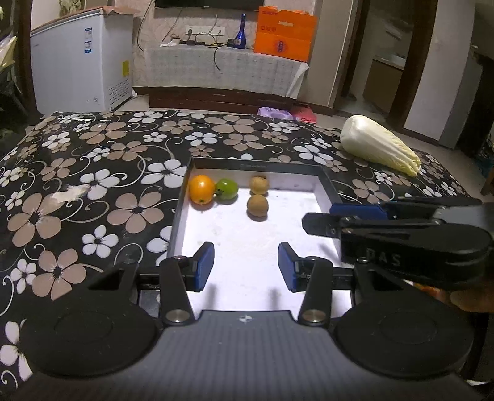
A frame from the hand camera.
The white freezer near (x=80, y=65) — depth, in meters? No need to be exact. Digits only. 1.17
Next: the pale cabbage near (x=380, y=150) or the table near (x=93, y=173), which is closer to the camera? table
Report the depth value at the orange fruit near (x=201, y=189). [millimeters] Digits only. 257
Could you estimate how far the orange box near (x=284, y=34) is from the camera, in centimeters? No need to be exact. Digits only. 135
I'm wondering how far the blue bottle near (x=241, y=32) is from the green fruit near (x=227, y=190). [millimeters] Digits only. 1828
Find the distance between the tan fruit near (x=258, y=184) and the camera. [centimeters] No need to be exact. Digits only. 29
